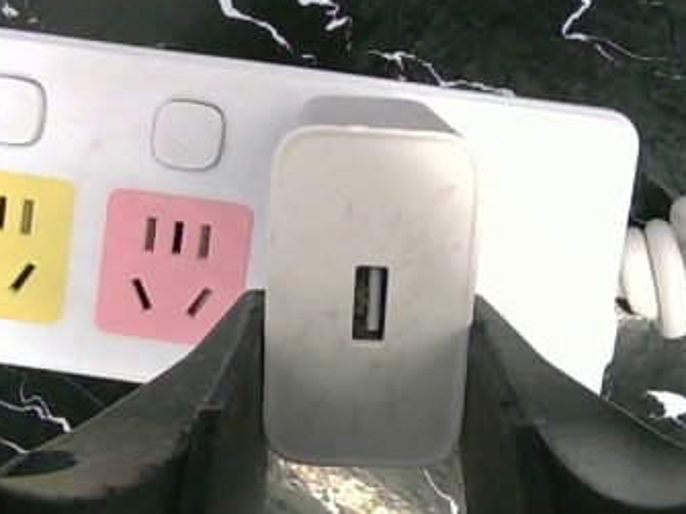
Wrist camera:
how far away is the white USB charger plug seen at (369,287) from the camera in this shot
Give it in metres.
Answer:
approximately 0.121 m
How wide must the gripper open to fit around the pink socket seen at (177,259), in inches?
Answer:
approximately 1.3 in
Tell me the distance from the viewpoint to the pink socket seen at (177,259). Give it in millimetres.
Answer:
approximately 182 mm
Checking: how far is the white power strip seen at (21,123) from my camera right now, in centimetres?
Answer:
approximately 17.9 cm
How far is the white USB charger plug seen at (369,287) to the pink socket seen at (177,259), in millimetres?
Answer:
approximately 75 mm
